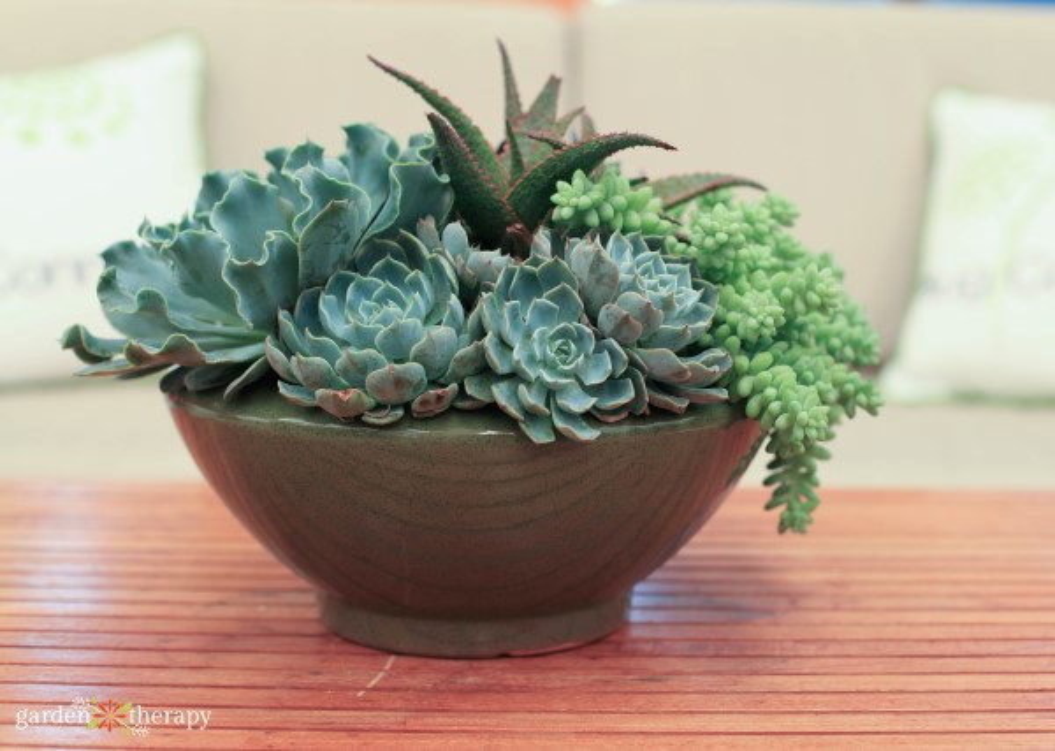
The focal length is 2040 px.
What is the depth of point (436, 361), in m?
0.903
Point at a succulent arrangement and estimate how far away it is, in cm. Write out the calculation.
Pixel: (498, 287)
Edges: (104, 252), (871, 329)
Apparent span = √((871 - 104)² + (329 - 252)²) = 771 px
Physical span ≈ 35.6 cm
Depth = focal length · physical span / apparent span = 2040 · 35.6 / 771 = 94.2 cm
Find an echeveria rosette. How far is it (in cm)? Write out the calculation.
Pixel: (254, 259)
Edges: (81, 371), (429, 143)
Apparent span = √((429 - 81)² + (371 - 143)²) = 416 px
Physical span ≈ 19.4 cm
Depth = focal length · physical span / apparent span = 2040 · 19.4 / 416 = 95.1 cm
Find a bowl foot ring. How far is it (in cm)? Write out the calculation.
Pixel: (473, 628)
Edges: (322, 621), (621, 625)
Apparent span = √((621 - 322)² + (625 - 621)²) = 299 px
Physical span ≈ 14.5 cm
Depth = focal length · physical span / apparent span = 2040 · 14.5 / 299 = 98.9 cm
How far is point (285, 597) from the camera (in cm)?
108.4
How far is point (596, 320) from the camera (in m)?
0.919
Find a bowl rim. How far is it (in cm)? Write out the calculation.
Pixel: (408, 428)
Edges: (171, 407), (746, 417)
Apparent span = √((746 - 171)² + (417 - 407)²) = 575 px
Physical span ≈ 26.0 cm
Depth = focal length · physical span / apparent span = 2040 · 26.0 / 575 = 92.2 cm
